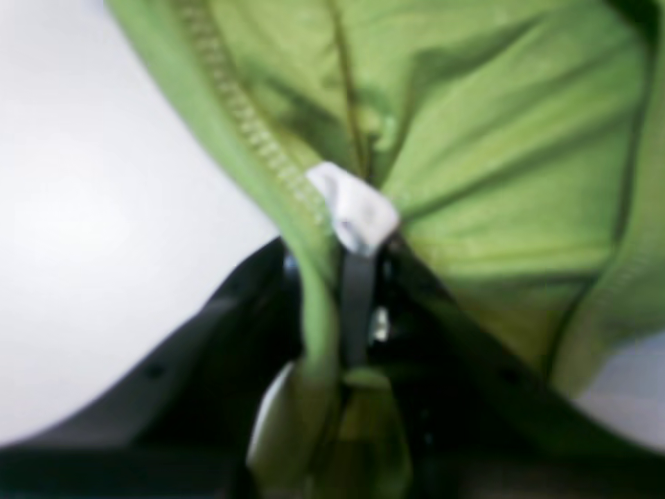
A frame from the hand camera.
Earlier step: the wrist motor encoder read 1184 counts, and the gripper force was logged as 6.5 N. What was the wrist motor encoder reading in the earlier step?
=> The wrist motor encoder read 1184 counts.
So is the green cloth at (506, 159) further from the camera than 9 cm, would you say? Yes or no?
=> Yes
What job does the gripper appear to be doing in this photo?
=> Picking up or handling fabric
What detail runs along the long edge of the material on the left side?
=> A line of zigzag-like stitching runs along it.
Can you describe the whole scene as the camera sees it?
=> A bunched-up piece of green fabric hangs or lies in folds at a dark gripper, with a small white piece near the gripper's tips. The background is plain and pale, and the whole view is rather blurry.
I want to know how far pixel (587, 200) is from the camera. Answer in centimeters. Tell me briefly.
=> The estimated depth of pixel (587, 200) from the camera is 12.5 cm.
